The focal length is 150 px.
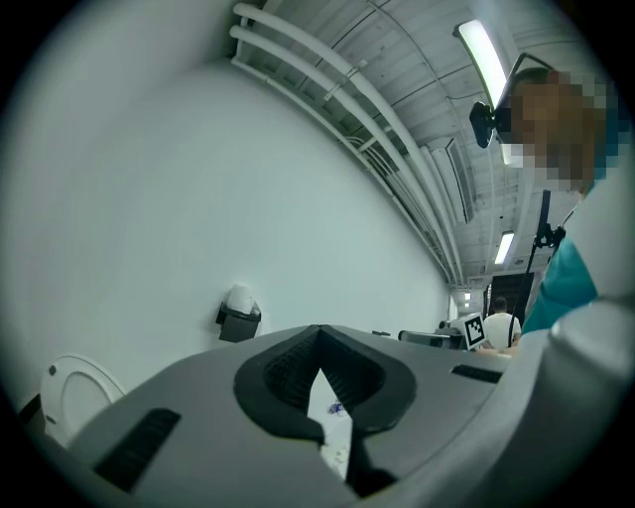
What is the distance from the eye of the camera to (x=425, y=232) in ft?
6.555

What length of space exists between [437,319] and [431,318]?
598mm

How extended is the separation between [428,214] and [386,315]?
1290mm

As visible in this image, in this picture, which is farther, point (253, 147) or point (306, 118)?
point (306, 118)

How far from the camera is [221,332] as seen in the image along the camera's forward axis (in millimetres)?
452

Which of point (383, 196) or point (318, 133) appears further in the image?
point (383, 196)

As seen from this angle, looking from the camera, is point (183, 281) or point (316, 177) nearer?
point (183, 281)

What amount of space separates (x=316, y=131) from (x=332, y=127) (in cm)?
13.9

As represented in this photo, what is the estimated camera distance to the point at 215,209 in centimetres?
56.8

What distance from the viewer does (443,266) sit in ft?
8.371

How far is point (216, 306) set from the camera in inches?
21.09

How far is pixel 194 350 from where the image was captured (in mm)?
446

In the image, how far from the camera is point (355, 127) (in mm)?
1202

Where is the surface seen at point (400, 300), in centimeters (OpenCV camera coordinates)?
(90.9, 51.4, 148.3)

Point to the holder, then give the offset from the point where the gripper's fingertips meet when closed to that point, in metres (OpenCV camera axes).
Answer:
(239,323), offset (-0.295, 0.208, 0.377)

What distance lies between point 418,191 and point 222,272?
70.47 inches

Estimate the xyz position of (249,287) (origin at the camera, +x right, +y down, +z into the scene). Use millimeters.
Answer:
(-304, 152, 629)

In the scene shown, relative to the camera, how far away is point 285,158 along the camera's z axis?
0.819 m
